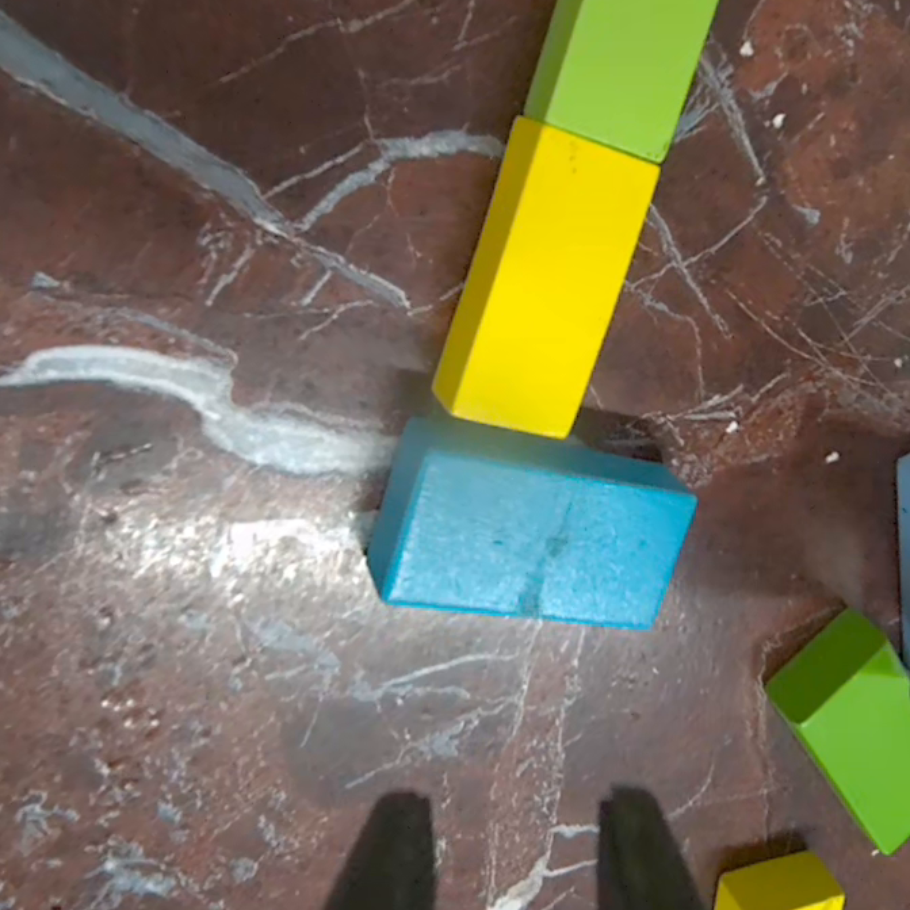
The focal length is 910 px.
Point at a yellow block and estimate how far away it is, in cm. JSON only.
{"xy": [572, 187], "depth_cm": 15.7}
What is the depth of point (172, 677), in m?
0.169
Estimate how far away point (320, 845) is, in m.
0.191
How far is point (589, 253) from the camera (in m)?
0.161
